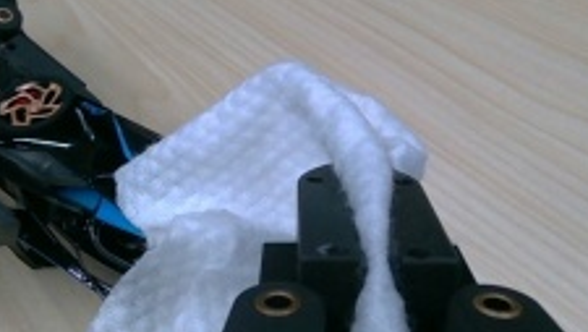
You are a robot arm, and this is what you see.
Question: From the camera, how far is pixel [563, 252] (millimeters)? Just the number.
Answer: 186

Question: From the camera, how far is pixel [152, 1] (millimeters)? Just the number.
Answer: 305

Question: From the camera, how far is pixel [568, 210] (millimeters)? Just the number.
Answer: 197

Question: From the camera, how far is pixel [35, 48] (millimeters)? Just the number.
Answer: 169

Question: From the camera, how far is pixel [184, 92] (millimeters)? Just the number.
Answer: 253

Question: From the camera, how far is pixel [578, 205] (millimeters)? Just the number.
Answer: 198

